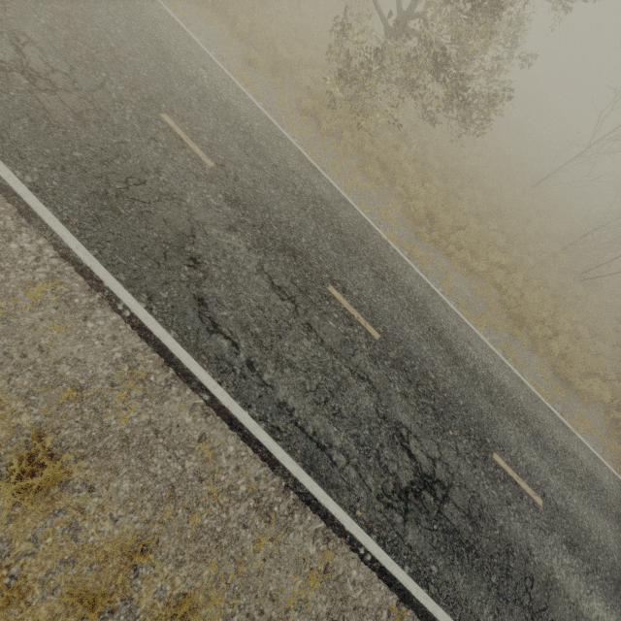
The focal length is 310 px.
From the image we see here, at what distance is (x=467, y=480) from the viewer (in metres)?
6.97

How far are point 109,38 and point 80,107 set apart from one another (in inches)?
117

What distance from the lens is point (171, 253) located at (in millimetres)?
6055

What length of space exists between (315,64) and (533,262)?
1381cm

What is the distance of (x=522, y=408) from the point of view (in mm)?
9320

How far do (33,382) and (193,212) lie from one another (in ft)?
13.6

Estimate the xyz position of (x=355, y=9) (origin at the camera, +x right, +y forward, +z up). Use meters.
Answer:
(2.72, 18.70, 18.15)

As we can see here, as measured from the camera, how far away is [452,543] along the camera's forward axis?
6.13 m

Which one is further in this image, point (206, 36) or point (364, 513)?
point (206, 36)

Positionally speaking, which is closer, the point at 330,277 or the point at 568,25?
the point at 330,277

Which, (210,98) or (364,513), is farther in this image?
(210,98)

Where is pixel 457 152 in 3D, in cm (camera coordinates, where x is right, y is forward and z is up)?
(831, 1756, 892)

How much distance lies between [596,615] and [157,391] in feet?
35.1

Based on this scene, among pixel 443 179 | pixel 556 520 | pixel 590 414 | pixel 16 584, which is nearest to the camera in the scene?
pixel 16 584

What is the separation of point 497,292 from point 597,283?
38.1 ft

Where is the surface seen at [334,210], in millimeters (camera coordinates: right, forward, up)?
(712, 9297, 3007)

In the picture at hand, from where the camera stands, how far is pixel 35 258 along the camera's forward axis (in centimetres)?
507

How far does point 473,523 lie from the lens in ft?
21.5

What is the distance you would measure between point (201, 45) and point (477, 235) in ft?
41.9

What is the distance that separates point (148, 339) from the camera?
17.3ft

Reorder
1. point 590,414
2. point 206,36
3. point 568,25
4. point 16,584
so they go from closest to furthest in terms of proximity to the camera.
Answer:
point 16,584 → point 206,36 → point 590,414 → point 568,25

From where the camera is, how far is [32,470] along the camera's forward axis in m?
3.95

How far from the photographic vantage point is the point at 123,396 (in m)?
4.72
